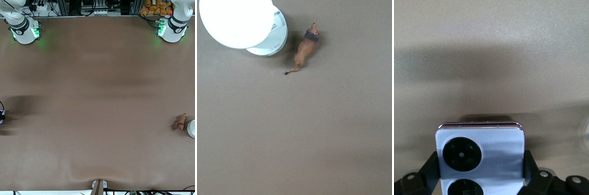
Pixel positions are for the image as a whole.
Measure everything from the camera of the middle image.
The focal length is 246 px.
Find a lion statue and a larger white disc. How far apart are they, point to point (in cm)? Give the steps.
Lion statue: at (306, 49), depth ~ 55.3 cm
Larger white disc: at (236, 12), depth ~ 38.3 cm
Offset across the image ~ 11.8 cm
Depth offset = 55.3 - 38.3 = 17.0 cm
Distance = sqrt(offset across the image**2 + depth offset**2) = sqrt(11.8**2 + 17.0**2) = 20.7 cm
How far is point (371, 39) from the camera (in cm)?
60.1
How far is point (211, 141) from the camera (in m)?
0.67
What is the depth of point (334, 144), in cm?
66.0
